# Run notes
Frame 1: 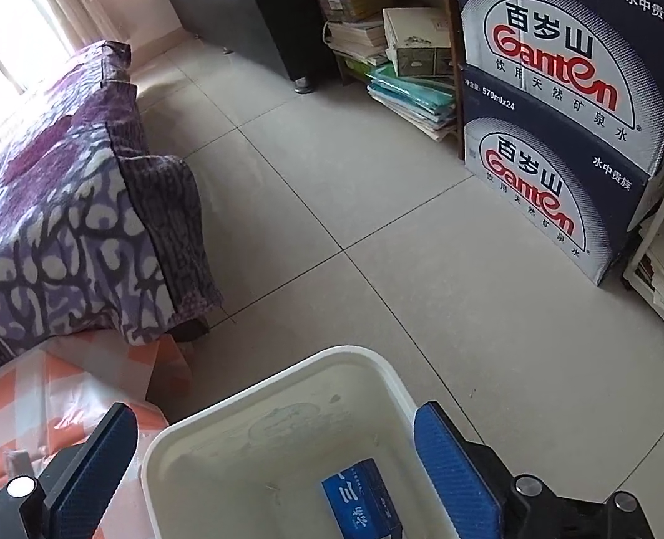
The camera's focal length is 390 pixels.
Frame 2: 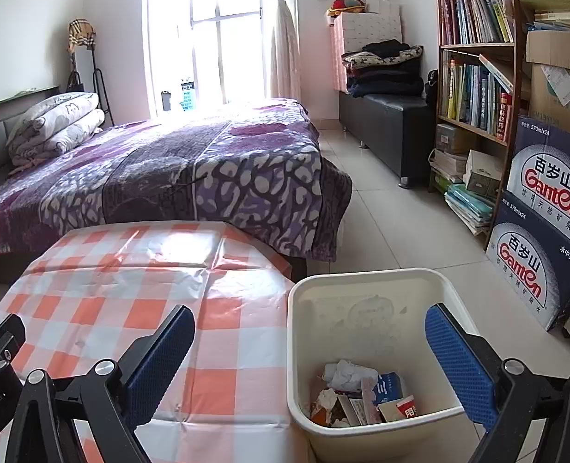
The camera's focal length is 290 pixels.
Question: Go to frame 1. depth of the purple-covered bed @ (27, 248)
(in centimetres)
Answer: ~36.6 centimeters

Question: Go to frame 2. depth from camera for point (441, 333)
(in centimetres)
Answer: ~8.7 centimeters

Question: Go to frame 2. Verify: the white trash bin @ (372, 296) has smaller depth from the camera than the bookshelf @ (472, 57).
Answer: yes

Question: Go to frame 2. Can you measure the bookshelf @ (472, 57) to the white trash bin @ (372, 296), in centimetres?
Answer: ~98.2 centimeters

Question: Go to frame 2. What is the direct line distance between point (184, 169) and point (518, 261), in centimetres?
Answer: ~89.1 centimeters

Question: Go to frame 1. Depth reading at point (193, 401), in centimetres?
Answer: ~56.3 centimeters

